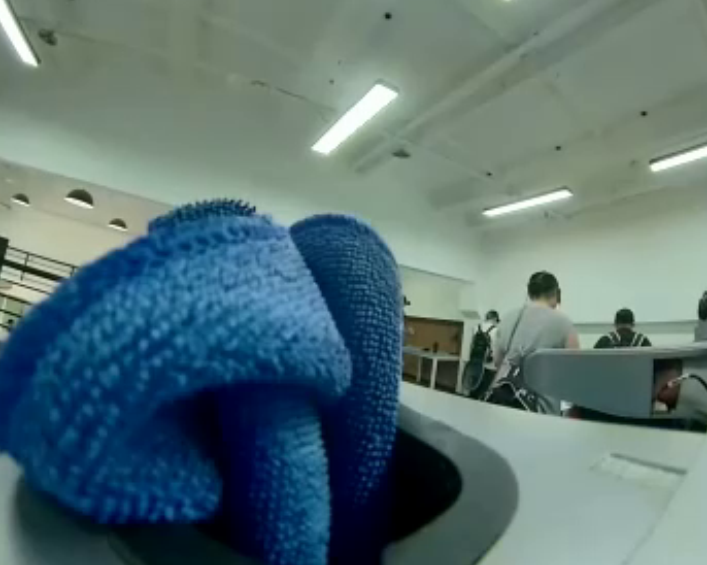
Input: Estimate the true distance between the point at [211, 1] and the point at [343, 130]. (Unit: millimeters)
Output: Roughly 1746 mm in a straight line.
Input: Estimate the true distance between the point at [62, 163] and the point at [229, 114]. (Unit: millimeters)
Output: Roughly 2244 mm in a straight line.
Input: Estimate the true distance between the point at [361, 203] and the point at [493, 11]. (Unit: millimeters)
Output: Roughly 3123 mm in a straight line.
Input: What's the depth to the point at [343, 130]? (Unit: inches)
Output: About 96.8 in.
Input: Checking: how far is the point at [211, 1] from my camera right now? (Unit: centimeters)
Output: It's roughly 187.0 cm from the lens.
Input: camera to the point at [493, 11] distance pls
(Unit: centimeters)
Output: 182.3 cm from the camera.
